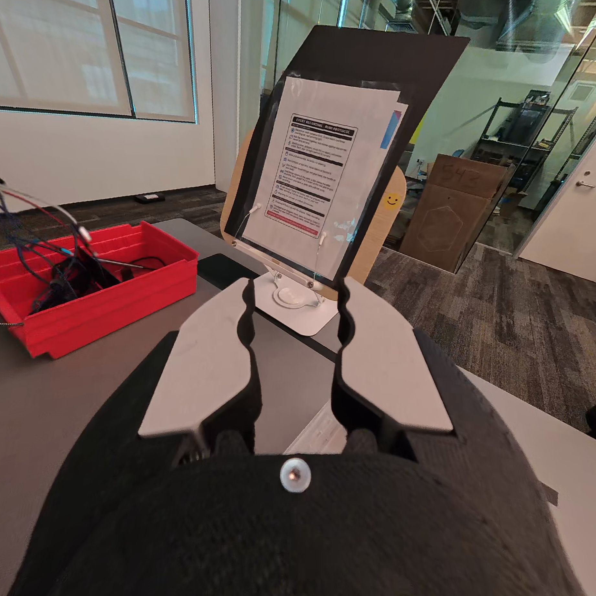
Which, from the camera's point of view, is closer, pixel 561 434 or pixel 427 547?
pixel 427 547

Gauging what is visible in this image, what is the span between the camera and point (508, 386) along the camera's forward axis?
148.5 centimetres

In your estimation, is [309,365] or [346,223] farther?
[309,365]

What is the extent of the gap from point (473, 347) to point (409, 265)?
106.6cm

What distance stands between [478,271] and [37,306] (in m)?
3.271

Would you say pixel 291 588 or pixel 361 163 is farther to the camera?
pixel 361 163

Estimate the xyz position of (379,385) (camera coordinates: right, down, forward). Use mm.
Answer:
(23, 24, 73)

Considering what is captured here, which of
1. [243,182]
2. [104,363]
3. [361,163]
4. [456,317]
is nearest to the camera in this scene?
[361,163]

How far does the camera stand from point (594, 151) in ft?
8.233

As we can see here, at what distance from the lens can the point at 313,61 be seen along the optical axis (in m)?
0.424

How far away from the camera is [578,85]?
12.513 ft

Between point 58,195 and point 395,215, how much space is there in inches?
121.45

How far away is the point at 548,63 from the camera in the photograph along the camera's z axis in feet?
13.556

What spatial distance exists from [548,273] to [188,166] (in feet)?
14.474

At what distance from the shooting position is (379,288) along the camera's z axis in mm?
2125

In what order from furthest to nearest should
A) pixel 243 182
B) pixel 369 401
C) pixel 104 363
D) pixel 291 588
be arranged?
pixel 243 182, pixel 104 363, pixel 369 401, pixel 291 588

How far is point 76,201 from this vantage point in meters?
2.437

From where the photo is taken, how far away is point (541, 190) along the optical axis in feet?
14.655

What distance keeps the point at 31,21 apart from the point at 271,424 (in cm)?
319.2

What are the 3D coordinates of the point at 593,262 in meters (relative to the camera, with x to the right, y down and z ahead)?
(3.286, -0.404, 2.847)

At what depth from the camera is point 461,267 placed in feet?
8.874

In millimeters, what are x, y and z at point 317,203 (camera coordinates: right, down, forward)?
(35, -164, 446)

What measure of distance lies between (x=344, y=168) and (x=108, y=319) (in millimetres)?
474
